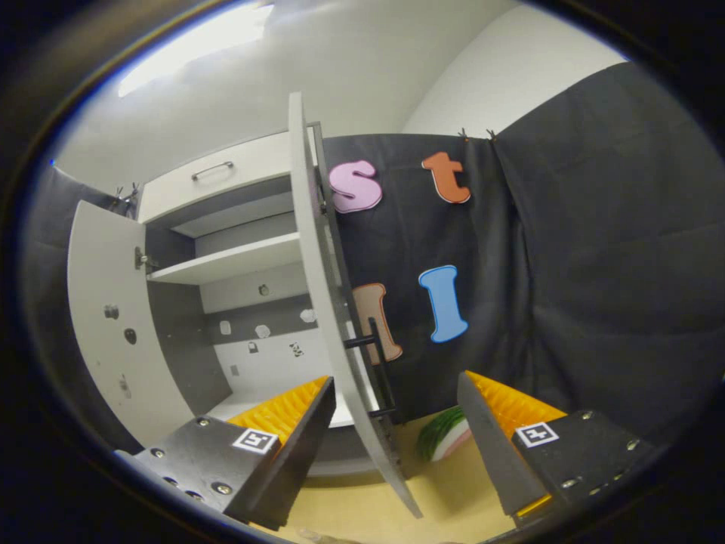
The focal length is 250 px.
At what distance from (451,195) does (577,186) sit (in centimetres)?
52.7

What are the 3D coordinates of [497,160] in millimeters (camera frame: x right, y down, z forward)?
(649, -642, 949)

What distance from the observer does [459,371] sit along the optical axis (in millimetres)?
828

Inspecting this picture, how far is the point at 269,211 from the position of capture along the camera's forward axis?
2.280ft

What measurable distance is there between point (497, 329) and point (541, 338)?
0.257 metres

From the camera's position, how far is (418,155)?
0.908m

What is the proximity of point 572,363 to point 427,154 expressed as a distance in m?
1.186

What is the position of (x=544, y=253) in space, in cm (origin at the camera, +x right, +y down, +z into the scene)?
(74.2, -9.3, 78.4)

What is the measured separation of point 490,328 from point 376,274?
52.4 centimetres

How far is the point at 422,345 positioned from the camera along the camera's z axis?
0.821 m

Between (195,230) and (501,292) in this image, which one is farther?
(501,292)

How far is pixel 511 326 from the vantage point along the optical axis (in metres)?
0.857

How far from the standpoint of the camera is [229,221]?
672 millimetres

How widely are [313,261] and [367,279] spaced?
62.6cm

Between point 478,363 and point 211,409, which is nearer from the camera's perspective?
point 211,409

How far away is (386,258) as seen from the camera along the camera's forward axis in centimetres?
83.3

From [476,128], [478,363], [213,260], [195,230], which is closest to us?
[213,260]

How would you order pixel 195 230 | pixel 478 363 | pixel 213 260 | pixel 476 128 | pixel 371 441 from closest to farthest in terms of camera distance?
pixel 371 441 < pixel 213 260 < pixel 195 230 < pixel 478 363 < pixel 476 128

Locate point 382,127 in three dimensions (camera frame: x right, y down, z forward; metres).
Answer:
(0.167, -1.839, 2.257)

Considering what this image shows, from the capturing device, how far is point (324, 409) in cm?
11.8

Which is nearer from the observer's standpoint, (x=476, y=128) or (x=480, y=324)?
(x=480, y=324)

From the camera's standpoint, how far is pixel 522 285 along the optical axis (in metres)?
0.863

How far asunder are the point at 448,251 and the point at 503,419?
2.785 ft
